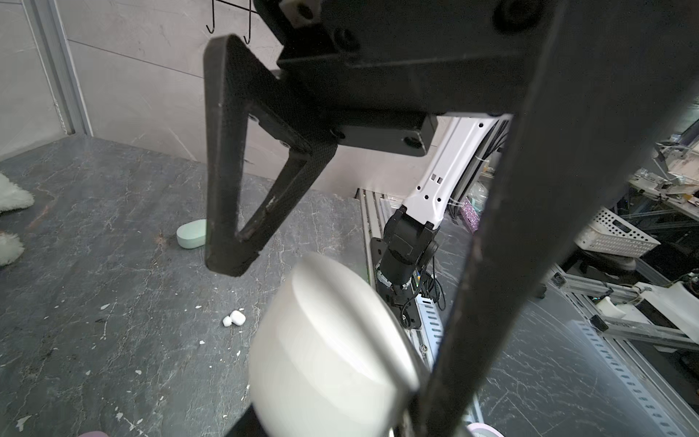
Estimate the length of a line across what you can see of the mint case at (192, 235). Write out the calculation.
Actual size ~ 4.4 cm
Edge pixels: (190, 222), (195, 248)
Size in the image = sqrt((195 - 190)**2 + (248 - 222)**2) = 26 px
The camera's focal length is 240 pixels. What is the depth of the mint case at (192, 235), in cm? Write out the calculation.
Depth = focal length * actual size / size in the image = 240 * 4.4 / 26 = 40.6 cm
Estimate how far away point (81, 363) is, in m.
0.26
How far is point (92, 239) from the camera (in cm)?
37.9
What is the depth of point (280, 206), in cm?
11.1
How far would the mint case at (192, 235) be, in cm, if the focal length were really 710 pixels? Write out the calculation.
Depth = focal length * actual size / size in the image = 710 * 4.4 / 26 = 120.2 cm
